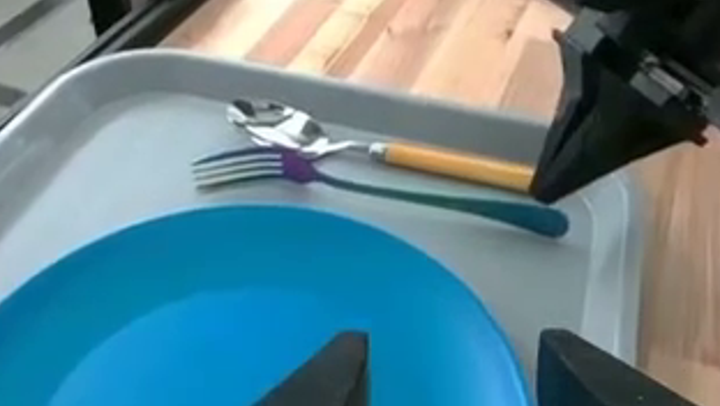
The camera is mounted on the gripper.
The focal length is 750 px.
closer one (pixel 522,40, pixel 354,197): pixel 354,197
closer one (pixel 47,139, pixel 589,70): pixel 589,70
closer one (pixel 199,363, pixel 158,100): pixel 199,363
